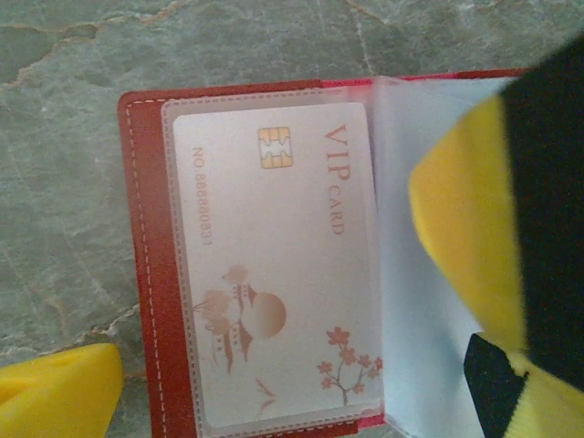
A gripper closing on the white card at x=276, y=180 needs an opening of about 2.1 inches.
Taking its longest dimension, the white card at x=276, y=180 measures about 3.4 inches.
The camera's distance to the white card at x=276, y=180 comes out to 3.9 inches.
